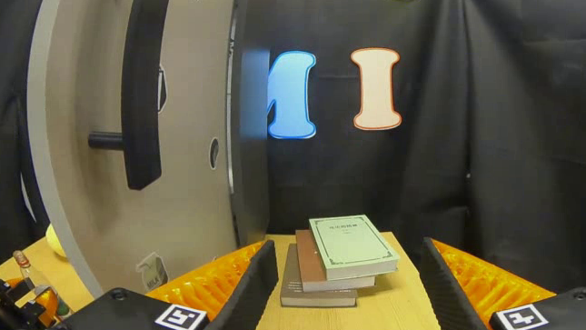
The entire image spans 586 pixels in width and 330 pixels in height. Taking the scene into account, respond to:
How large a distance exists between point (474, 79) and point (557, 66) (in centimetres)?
30.0

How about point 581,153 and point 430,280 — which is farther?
point 581,153

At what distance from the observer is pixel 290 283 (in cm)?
63.1

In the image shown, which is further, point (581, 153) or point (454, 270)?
point (581, 153)

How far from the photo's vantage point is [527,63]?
552 millimetres

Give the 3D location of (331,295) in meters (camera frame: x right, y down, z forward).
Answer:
(0.069, 0.331, 0.581)

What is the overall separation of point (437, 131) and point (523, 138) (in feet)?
1.03

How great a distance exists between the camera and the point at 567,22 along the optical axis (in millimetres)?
393

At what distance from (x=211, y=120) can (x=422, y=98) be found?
0.77 meters

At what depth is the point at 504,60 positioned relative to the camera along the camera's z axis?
624 millimetres

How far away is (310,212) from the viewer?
0.96 meters

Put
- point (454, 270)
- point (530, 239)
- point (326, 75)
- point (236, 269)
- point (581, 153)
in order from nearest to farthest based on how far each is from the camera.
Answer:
point (454, 270) → point (236, 269) → point (581, 153) → point (530, 239) → point (326, 75)

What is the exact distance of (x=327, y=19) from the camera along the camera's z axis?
0.82m

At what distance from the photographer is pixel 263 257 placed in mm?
144

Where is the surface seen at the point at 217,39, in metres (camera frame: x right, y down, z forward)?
(-0.103, -0.175, 0.330)

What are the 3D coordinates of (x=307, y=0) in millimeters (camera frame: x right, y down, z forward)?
(25, -600, 802)

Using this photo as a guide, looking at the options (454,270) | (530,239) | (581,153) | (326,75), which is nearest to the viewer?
(454,270)

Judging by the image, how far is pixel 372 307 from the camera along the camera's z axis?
0.55 meters

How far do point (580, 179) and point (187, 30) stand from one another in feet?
2.79

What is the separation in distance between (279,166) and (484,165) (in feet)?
2.12

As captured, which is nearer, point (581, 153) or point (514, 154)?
point (581, 153)

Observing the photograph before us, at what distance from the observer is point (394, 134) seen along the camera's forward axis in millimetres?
911

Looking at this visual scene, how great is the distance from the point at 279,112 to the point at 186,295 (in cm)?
80.3
